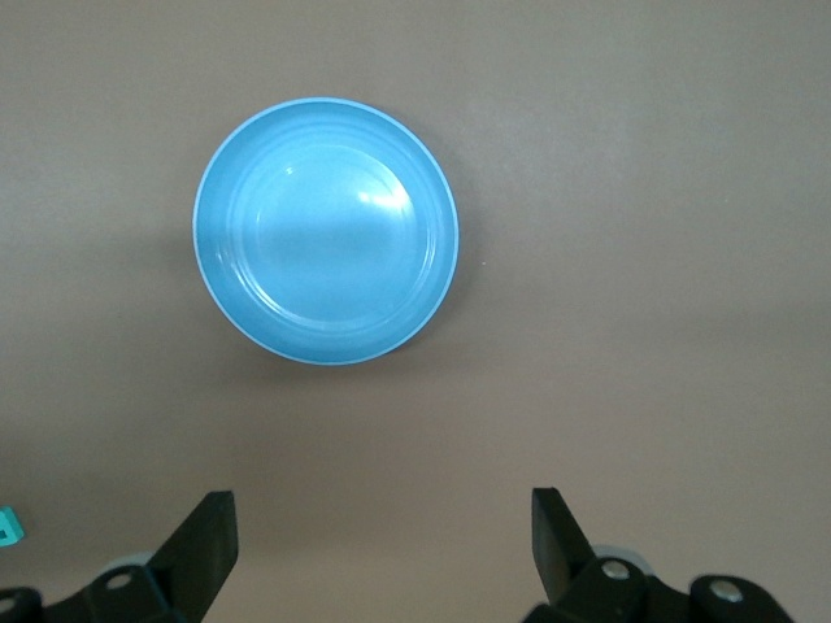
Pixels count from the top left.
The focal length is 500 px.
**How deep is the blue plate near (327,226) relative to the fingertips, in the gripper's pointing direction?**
242mm

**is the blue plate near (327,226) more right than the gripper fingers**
Nope

